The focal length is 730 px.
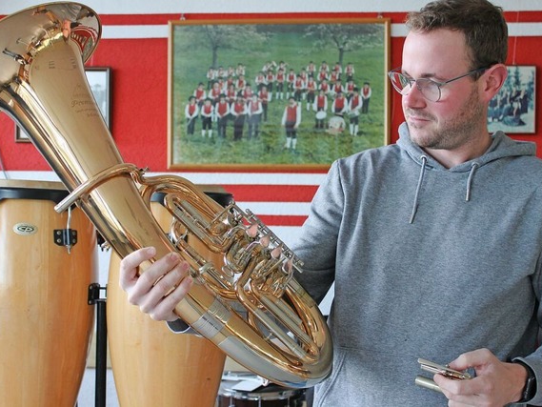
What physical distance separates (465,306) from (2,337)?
1.51 meters

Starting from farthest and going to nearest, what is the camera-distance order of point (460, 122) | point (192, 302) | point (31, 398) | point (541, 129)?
point (541, 129) → point (31, 398) → point (460, 122) → point (192, 302)

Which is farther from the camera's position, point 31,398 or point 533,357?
point 31,398

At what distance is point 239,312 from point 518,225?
1.54ft

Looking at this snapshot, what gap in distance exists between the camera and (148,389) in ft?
7.03

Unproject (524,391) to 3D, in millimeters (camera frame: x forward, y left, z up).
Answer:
(1090, -376, -278)

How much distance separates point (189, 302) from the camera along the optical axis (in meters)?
1.01

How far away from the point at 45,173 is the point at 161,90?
683 millimetres

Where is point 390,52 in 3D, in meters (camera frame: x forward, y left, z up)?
(3.32, -0.54, 0.68)

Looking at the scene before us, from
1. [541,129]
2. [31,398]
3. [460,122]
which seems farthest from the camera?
[541,129]

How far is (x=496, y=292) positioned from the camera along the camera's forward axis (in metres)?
1.17

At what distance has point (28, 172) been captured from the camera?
137 inches

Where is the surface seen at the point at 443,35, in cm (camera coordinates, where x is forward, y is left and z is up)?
(118, -28, 27)

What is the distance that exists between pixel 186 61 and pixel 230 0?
35cm

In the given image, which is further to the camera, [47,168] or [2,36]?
[47,168]

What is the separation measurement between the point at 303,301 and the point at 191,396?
1.06m

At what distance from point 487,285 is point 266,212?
2250 millimetres

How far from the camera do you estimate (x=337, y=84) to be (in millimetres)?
3336

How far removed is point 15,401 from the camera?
7.19ft

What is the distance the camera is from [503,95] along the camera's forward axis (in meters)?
3.26

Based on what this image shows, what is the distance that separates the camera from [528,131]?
10.7 ft

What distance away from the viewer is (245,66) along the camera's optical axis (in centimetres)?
337

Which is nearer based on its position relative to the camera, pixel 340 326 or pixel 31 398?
pixel 340 326
